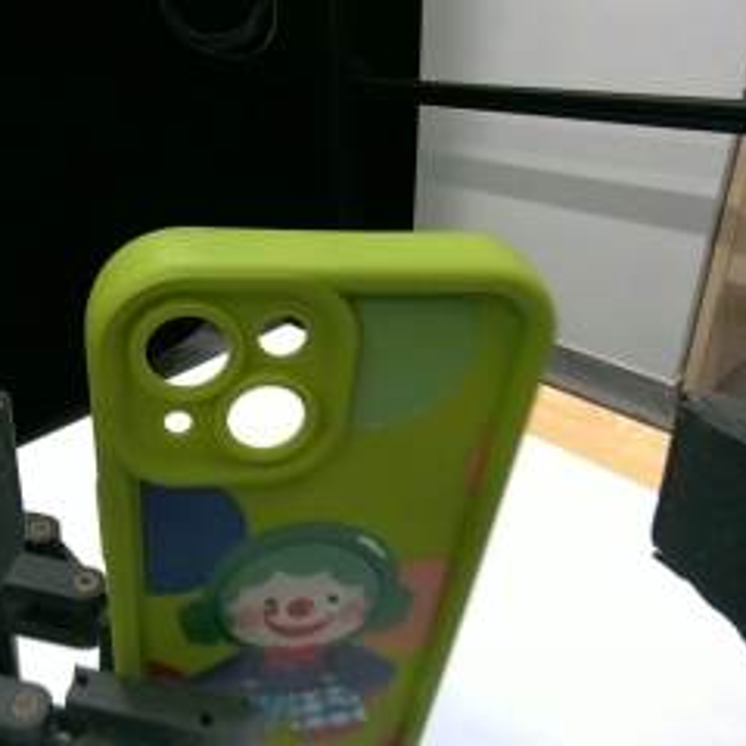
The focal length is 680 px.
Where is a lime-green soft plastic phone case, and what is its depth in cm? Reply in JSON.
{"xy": [303, 474], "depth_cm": 11.6}
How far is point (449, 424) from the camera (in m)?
0.114
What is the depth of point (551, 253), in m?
1.577
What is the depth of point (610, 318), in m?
1.532
